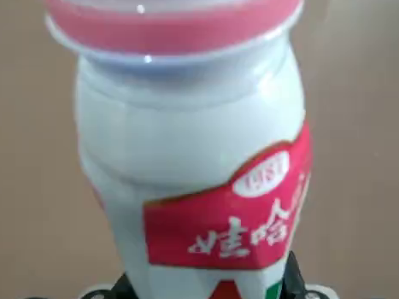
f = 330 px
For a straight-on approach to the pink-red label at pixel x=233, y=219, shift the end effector one centimetre to the right and five centimetres up.
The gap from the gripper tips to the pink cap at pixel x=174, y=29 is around thirteen centimetres.
